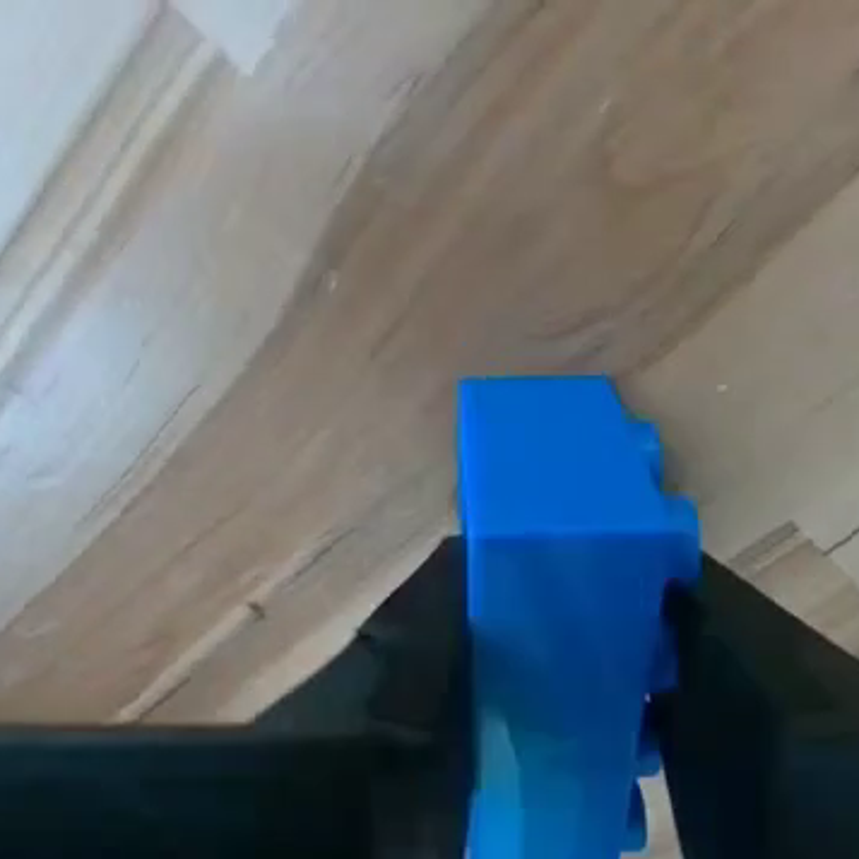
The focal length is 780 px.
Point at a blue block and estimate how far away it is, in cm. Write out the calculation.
Pixel: (578, 537)
Endpoints: (470, 621), (660, 621)
Size in pixels = 660 - 470 = 190 px
Real size ~ 2.0 cm
Depth = focal length * real size / size in pixels = 780 * 2.0 / 190 = 8.2 cm
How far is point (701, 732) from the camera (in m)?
0.076
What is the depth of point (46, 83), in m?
0.085
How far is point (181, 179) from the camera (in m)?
0.089
